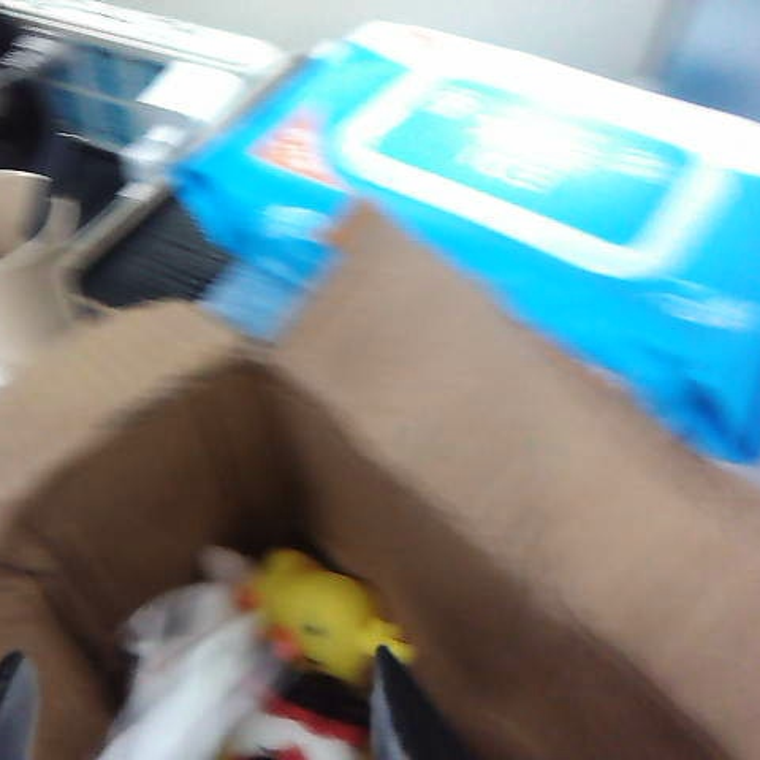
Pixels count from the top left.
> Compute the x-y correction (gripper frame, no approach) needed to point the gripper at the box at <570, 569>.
7.4 cm to the right / 4.0 cm down
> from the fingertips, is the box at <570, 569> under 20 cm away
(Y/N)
Y
